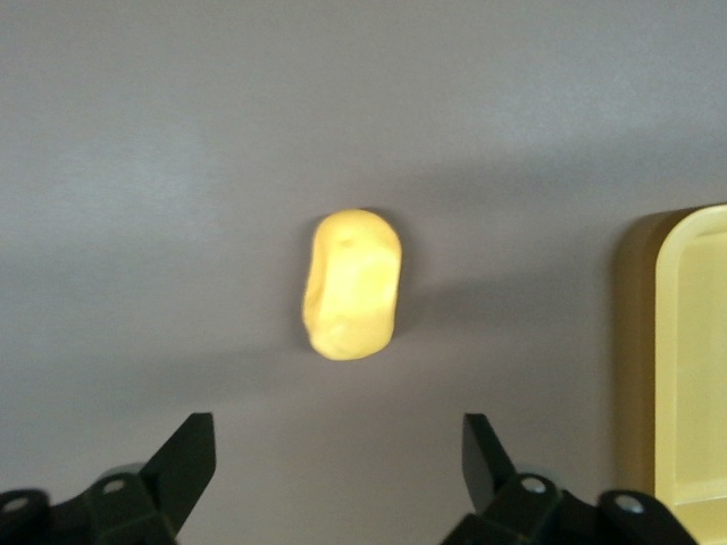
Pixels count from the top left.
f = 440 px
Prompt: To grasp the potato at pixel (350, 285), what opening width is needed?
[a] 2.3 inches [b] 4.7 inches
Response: a

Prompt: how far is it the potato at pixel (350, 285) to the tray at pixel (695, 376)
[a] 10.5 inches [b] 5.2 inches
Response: a

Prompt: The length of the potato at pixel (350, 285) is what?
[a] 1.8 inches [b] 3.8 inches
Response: b

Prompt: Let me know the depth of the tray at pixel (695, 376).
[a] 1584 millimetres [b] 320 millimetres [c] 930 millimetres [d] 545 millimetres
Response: b

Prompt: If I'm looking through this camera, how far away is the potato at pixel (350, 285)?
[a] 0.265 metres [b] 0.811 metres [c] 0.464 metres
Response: a

